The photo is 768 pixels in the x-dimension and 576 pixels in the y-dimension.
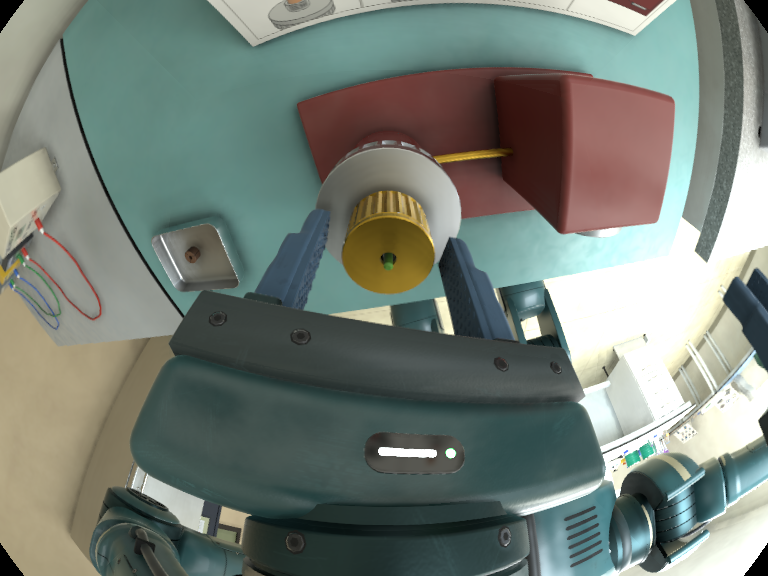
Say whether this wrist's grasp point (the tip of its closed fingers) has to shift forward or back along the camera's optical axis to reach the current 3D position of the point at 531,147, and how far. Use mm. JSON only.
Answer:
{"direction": "forward", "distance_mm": 19}

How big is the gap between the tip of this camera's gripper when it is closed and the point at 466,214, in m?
0.17

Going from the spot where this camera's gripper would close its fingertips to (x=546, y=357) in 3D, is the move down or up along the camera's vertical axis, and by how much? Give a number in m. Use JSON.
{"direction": "down", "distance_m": 0.048}

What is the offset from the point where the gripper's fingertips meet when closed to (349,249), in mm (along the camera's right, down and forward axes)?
(-18, 9, -21)

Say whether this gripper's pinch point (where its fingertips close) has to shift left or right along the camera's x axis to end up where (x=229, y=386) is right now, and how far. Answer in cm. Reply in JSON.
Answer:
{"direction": "left", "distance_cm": 3.1}

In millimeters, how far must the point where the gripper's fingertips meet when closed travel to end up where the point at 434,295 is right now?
239

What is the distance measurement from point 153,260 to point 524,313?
2.365 feet

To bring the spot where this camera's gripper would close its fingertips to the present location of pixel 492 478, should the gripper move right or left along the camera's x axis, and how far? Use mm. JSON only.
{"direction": "right", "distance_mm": 19}

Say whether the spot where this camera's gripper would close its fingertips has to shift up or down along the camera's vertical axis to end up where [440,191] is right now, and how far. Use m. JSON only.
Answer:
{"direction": "up", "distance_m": 0.029}

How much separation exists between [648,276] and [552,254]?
1996 millimetres

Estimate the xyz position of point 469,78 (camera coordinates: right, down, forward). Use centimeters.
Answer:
(7.8, -19.2, 19.5)

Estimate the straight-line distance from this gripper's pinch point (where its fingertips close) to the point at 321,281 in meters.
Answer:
0.23

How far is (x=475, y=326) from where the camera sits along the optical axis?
100 mm

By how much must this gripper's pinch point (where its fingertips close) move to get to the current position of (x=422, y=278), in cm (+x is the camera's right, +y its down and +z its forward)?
(1.8, 2.2, -1.1)

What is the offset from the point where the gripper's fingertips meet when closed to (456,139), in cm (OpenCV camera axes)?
(6.8, -11.6, 8.5)

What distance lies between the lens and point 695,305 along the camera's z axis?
157.4 centimetres

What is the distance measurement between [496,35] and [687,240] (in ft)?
7.76

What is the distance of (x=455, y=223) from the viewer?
0.17m

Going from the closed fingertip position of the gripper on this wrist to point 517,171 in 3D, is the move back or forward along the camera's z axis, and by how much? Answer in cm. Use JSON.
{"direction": "forward", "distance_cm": 5.9}

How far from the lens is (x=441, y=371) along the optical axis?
6.1 centimetres
